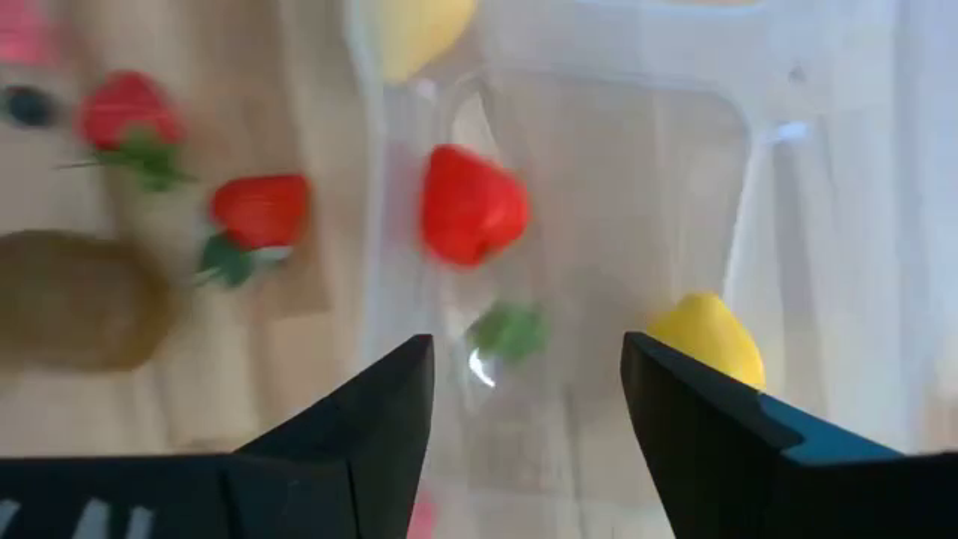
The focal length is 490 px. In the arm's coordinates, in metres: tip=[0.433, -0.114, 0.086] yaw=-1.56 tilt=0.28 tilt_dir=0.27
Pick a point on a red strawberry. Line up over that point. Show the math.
Red strawberry: at (472, 205)
Where the gripper would land: (530, 295)
Offset right in the image: about -0.020 m
Offset up in the image: about 0.034 m
Image right, in the arm's axes = (cos(yaw), sin(yaw)) = (cos(-1.56), sin(-1.56)) = (0.011, -1.000)
Image up, in the arm's axes = (-sin(yaw), cos(yaw)) = (1.000, 0.011)
Move = offset right * image right + offset up * image up = -0.020 * (0.011, -1.000) + 0.034 * (1.000, 0.011) = (0.034, 0.020) m
New position = tip + move = (0.433, -0.114) + (0.034, 0.020) = (0.467, -0.094) m
Length of the move = sqrt(0.034^2 + 0.020^2) = 0.039 m
Lined up before the move (within 0.02 m)? 0.039 >= 0.02, so no
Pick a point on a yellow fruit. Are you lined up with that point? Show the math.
Yellow fruit: at (704, 343)
Where the gripper would land: (530, 295)
Offset right in the image: about 0.055 m
Offset up in the image: about -0.009 m
Image right, in the arm's axes = (cos(yaw), sin(yaw)) = (cos(-1.56), sin(-1.56)) = (0.011, -1.000)
Image up, in the arm's axes = (-sin(yaw), cos(yaw)) = (1.000, 0.011)
Move = offset right * image right + offset up * image up = 0.055 * (0.011, -1.000) + (-0.009) * (1.000, 0.011) = (-0.008, -0.055) m
New position = tip + move = (0.433, -0.114) + (-0.008, -0.055) = (0.425, -0.169) m
Length of the move = sqrt((-0.008)^2 + (-0.055)^2) = 0.056 m
Lined up (within 0.02 m)? 0.056 >= 0.02, so no
